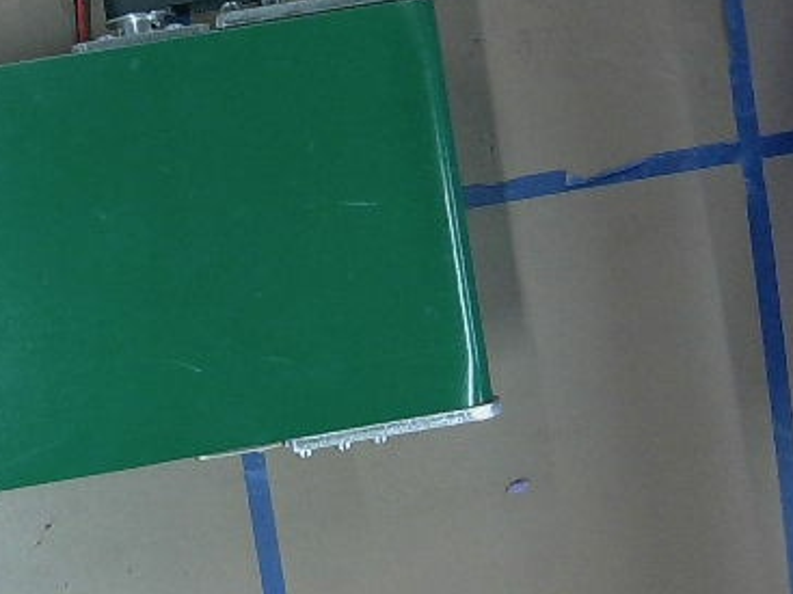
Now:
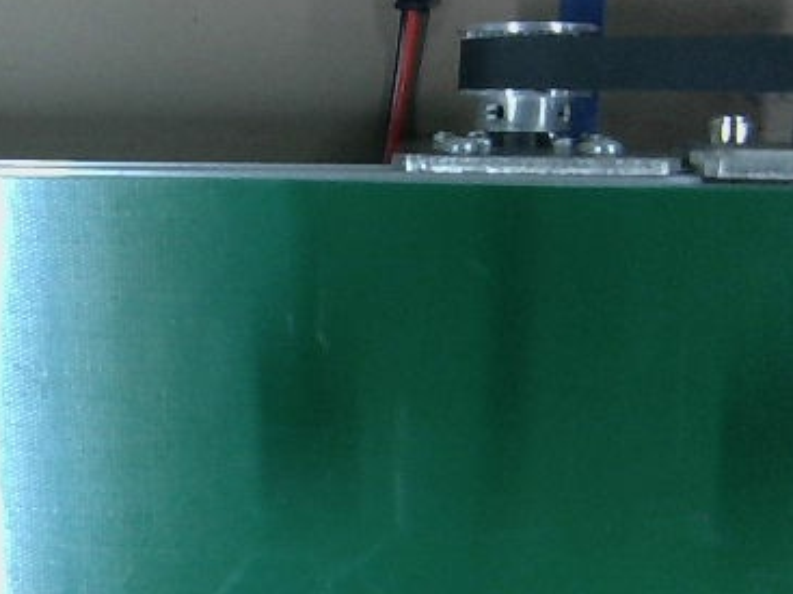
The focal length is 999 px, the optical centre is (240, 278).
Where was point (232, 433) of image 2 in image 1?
[15, 211]
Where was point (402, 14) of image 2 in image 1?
out of view
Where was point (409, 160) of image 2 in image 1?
[78, 45]
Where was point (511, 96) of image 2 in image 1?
[132, 17]
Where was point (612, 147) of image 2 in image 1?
[176, 25]
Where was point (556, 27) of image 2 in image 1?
out of view
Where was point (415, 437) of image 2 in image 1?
[112, 191]
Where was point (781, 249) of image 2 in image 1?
[262, 59]
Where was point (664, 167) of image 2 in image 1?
[199, 27]
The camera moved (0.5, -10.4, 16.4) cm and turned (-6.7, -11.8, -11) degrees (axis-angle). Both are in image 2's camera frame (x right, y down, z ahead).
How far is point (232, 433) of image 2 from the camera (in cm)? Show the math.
Same point in image 1: (15, 211)
Lens distortion: small
Corrected for the turn = (15, 211) rotated by (6.7, 11.8, 11) degrees = (249, 73)
Disparity in y = 73 − 433 = -360 px
Pixels from centre = 73 − 278 = -205 px
Depth = (focal length × move down − pixels from centre × move ahead) / disparity = (999 × (-10.4) − (-205) × 16.4) / (-360) = (-10389.6 − (-3362)) / (-360) = -7027.6 / (-360) = 19.5 cm
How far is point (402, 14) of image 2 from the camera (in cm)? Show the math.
Same point in image 1: out of view, so can't triangulate
Estimated depth ≈ 23.5 cm
